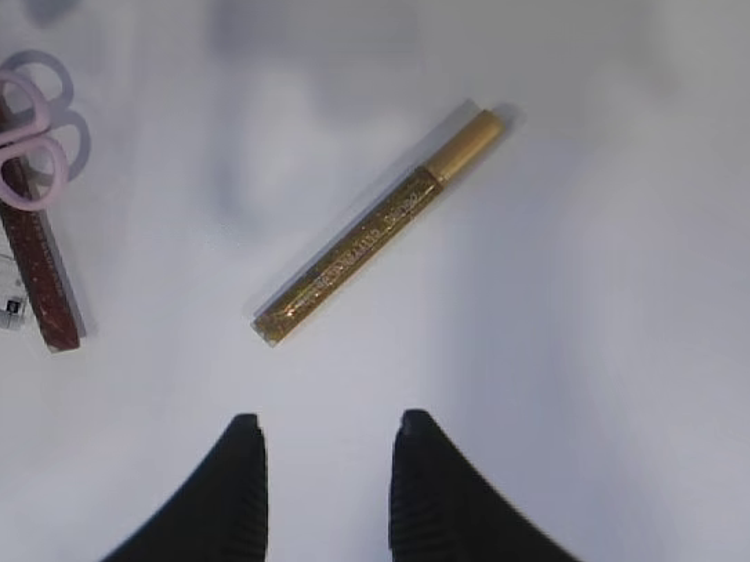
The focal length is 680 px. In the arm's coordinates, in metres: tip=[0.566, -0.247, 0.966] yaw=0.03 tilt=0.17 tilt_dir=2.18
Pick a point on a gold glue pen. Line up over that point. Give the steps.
Gold glue pen: at (377, 234)
Spot straight below the gripper: (353, 240)
Offset right in the picture ~ 0.009 m
Offset up in the picture ~ 0.003 m
Picture right, in the arm's axes = (cos(yaw), sin(yaw)) = (cos(0.03), sin(0.03)) = (1.000, 0.030)
Picture up, in the arm's axes = (-sin(yaw), cos(yaw)) = (-0.030, 1.000)
Move = offset right * picture right + offset up * picture up = 0.009 * (1.000, 0.030) + 0.003 * (-0.030, 1.000) = (0.009, 0.003) m
New position = tip + move = (0.566, -0.247) + (0.009, 0.003) = (0.575, -0.244) m
Distance to move = sqrt(0.009**2 + 0.003**2) = 0.009 m
Lined up before moving (within 0.02 m)? 0.009 < 0.02, so yes
